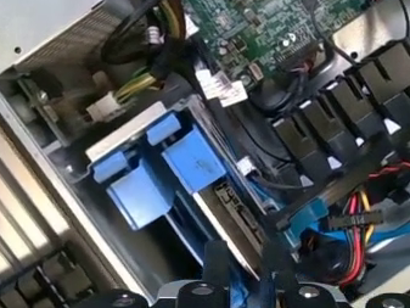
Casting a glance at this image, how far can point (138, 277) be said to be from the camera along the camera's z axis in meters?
0.244

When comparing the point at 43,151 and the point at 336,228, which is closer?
the point at 336,228

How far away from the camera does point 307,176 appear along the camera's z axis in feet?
0.974

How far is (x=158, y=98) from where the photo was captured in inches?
12.21

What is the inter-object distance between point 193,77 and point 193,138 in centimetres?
9.3

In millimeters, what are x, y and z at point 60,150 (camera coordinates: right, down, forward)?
(-72, -2, 240)

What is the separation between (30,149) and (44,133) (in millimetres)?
24

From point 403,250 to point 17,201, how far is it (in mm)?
301

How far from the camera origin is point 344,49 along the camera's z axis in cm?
37.3

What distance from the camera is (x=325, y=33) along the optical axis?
358mm

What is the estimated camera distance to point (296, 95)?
0.351m

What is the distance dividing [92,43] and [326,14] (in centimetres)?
18.0

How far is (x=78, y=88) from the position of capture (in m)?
0.292

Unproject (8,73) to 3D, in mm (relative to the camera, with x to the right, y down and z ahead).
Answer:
(-93, -38, 225)

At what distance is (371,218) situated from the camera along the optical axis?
201 mm

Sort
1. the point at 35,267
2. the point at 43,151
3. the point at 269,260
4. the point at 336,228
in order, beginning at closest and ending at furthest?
the point at 269,260
the point at 336,228
the point at 43,151
the point at 35,267

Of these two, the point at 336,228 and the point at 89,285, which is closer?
the point at 336,228
